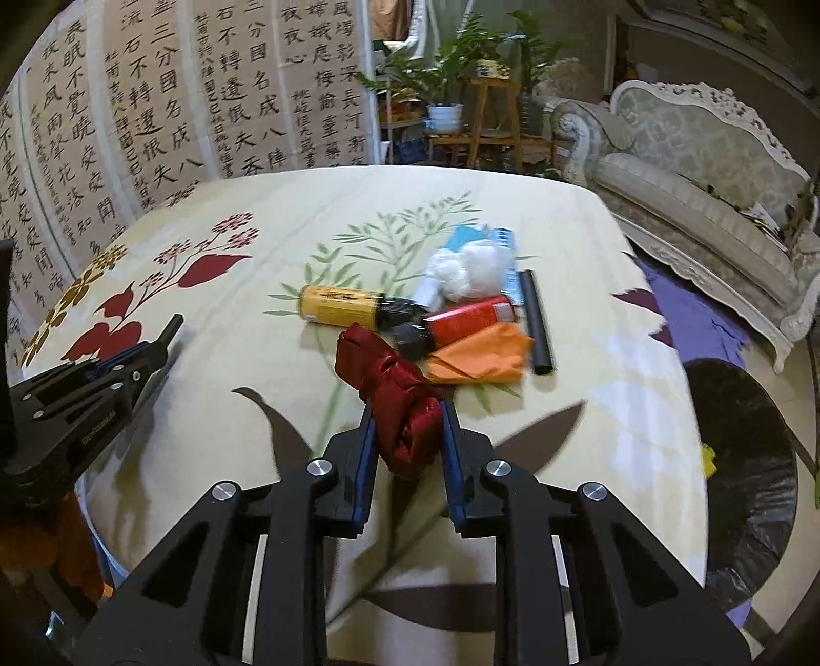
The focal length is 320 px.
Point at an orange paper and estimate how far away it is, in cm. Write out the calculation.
Pixel: (491, 354)
Edge pixels: (431, 354), (528, 352)
Size in the image = √((528 − 431)² + (354 − 352)²) = 97 px
True size ≈ 5.2 cm
Depth = focal length × true size ÷ size in the image = 320 × 5.2 ÷ 97 = 17.2 cm
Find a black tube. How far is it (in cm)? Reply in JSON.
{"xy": [542, 359], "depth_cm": 16.3}
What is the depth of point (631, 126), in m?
1.364
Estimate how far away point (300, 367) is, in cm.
17.6
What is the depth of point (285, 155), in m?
0.928
